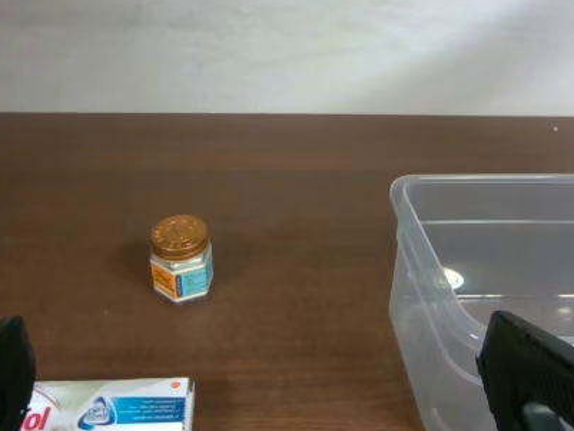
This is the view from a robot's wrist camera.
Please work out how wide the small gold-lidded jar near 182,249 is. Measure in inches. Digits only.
1.7
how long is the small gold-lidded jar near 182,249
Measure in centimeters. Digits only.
6.1
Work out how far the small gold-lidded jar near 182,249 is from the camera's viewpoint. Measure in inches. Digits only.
12.5
